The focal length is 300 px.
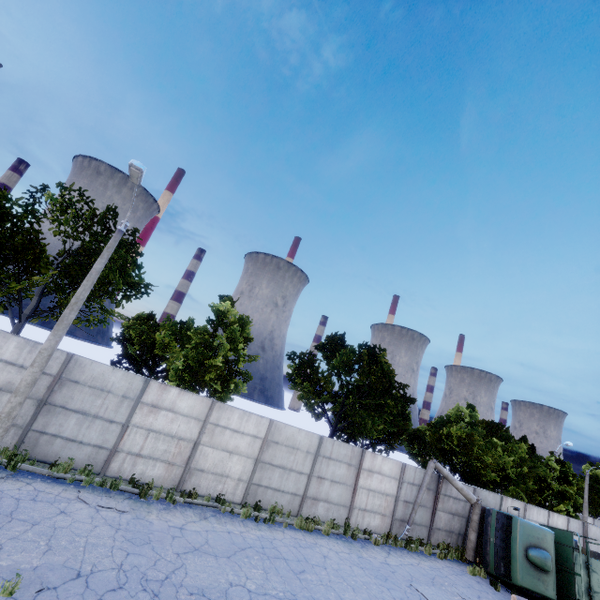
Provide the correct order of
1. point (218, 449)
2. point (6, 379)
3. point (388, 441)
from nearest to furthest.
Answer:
point (6, 379) → point (218, 449) → point (388, 441)

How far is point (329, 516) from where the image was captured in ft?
48.7

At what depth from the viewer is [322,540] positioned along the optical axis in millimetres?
12734

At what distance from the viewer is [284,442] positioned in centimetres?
1438

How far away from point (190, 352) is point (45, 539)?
7603 millimetres

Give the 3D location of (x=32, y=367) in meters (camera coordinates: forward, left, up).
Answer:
(9.71, 8.66, -2.20)

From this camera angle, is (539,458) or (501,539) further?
(539,458)

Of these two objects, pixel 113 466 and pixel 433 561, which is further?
pixel 433 561

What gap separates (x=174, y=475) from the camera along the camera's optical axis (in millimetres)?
12266

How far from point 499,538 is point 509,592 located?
2088mm

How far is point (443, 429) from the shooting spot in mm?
23609

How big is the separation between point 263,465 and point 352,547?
16.8 ft

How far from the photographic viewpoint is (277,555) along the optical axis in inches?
405

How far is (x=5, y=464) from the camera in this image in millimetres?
9617

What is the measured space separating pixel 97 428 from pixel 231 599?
7576 mm

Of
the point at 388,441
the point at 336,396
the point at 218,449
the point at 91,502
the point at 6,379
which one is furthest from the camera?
the point at 336,396

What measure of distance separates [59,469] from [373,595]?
11.4 metres

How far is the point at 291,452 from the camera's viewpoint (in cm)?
1445

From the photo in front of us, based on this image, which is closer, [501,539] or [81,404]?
[81,404]

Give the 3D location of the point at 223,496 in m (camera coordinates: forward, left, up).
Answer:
(12.93, 3.29, -8.46)

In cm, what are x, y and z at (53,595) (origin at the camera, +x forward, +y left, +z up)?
(590, 484, -582)

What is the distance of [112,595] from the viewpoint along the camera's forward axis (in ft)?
20.9

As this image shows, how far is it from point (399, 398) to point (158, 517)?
46.3 feet
